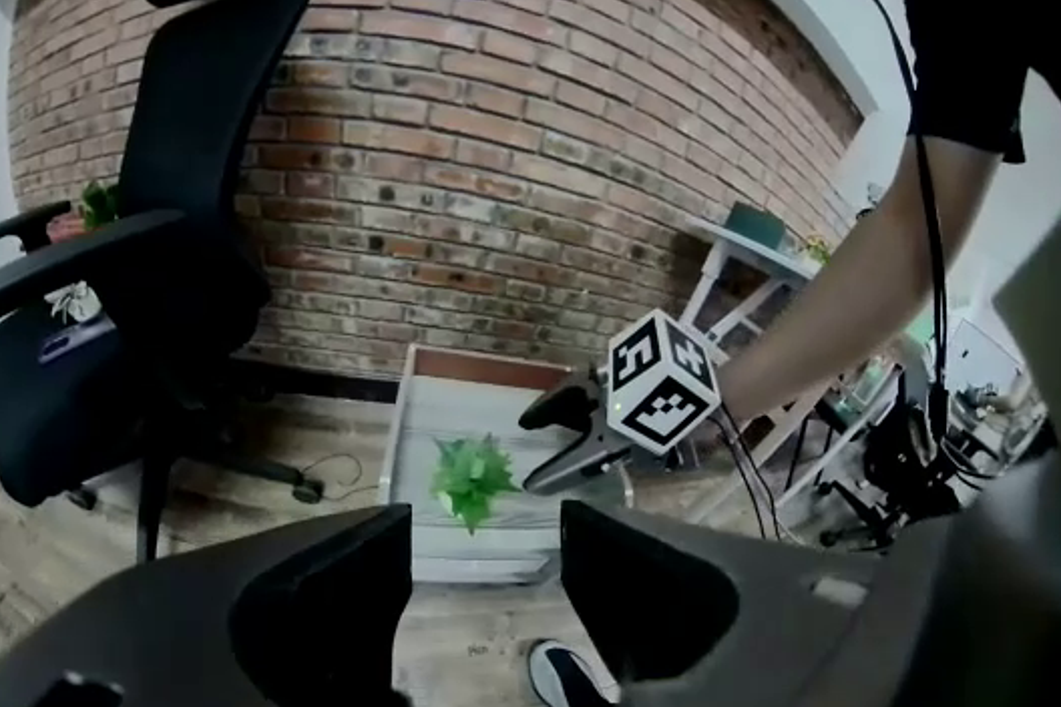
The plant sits 32 centimeters from the camera.
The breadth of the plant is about 9 centimeters.
